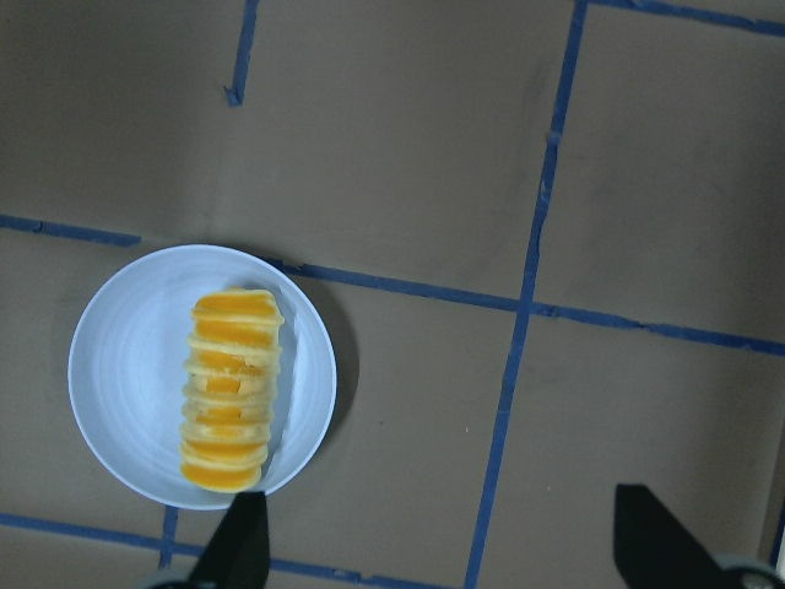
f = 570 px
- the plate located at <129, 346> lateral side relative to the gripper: Left
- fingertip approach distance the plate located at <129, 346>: 28 centimeters
